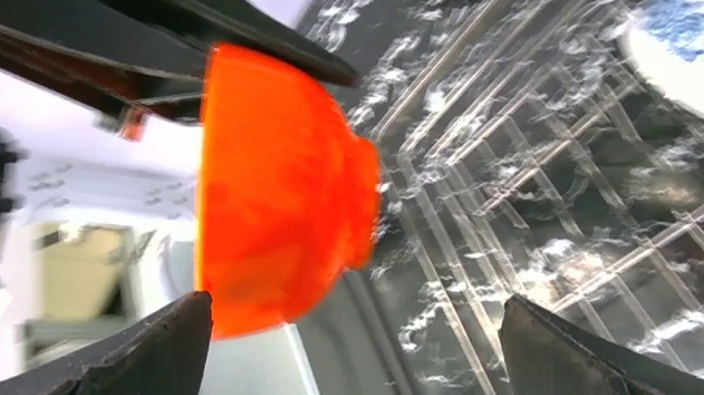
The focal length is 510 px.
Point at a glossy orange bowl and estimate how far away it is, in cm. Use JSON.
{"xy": [289, 181], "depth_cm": 15.1}
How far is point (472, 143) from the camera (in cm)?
50.7
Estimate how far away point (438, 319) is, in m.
0.513
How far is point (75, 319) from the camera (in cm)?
242.6
